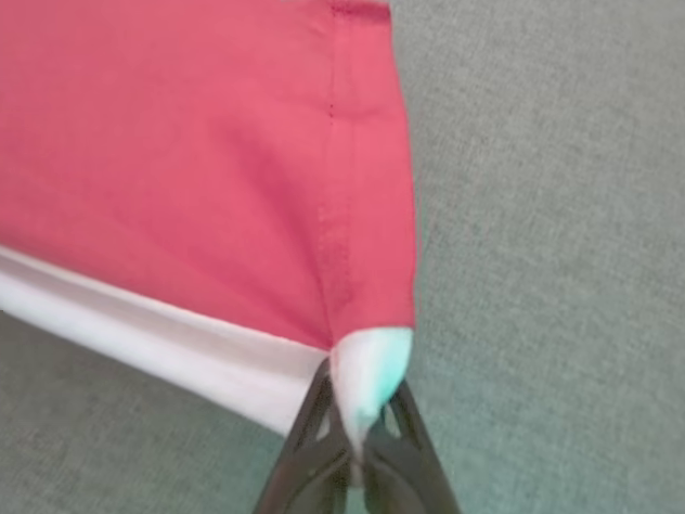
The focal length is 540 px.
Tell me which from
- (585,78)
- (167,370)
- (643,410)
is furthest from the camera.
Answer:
(585,78)

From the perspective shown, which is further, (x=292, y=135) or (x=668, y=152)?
(x=668, y=152)

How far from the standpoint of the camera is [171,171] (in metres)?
0.158

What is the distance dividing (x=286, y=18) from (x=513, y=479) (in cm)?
16.3

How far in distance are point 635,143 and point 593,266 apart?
6.4cm

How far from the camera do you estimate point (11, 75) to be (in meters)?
0.171

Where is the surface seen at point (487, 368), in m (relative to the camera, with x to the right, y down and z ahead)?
(0.043, 0.033, 0.156)

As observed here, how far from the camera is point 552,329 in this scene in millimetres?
165

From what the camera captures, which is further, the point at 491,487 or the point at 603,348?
the point at 603,348

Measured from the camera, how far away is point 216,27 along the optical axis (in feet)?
0.602

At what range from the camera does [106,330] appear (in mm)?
140

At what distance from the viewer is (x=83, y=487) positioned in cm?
12.8

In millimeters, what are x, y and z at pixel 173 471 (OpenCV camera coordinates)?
(-43, 55, 132)

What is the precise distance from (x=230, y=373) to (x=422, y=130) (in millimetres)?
111

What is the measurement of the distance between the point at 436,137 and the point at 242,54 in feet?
0.228

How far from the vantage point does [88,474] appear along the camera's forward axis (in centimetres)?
12.9

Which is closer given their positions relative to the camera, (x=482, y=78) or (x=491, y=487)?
(x=491, y=487)

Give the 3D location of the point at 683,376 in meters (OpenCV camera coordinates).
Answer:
(0.110, 0.038, 0.165)

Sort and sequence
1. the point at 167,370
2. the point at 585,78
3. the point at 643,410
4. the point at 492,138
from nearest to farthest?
the point at 167,370, the point at 643,410, the point at 492,138, the point at 585,78

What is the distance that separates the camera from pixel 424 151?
18.9 centimetres

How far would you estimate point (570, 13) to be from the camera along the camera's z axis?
0.802 feet

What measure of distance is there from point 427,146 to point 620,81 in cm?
9.9

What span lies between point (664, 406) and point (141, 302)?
0.520 feet
